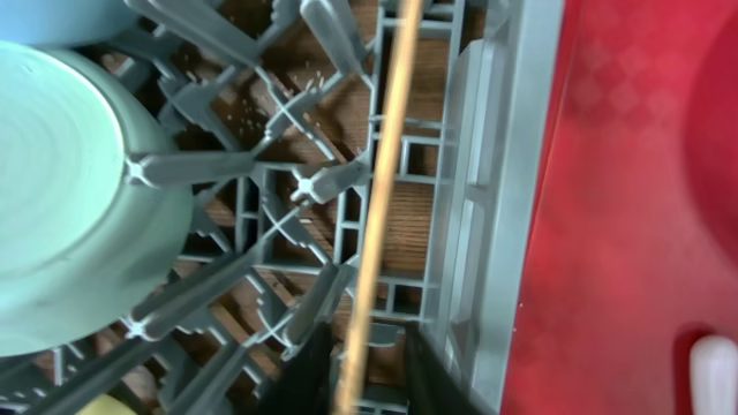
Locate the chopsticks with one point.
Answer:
(386, 150)

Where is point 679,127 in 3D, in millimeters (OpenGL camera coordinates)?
(152, 40, -182)

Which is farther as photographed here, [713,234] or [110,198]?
[713,234]

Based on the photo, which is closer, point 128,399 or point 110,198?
point 110,198

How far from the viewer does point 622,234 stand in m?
0.191

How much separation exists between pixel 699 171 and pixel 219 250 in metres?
0.248

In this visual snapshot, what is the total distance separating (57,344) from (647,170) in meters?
0.268

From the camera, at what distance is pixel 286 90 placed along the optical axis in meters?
0.186

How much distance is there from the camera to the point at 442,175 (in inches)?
6.91

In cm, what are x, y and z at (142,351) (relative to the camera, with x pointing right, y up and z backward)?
(-12.0, -7.5, -19.5)

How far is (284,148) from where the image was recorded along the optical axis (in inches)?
7.44

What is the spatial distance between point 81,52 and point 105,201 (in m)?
0.074

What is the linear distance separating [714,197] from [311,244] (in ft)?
0.665

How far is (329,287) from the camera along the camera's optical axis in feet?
0.540

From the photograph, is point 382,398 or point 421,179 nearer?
point 421,179

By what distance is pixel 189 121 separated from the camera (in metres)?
0.188

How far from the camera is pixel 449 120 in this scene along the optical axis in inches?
6.76

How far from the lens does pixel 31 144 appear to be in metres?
0.116
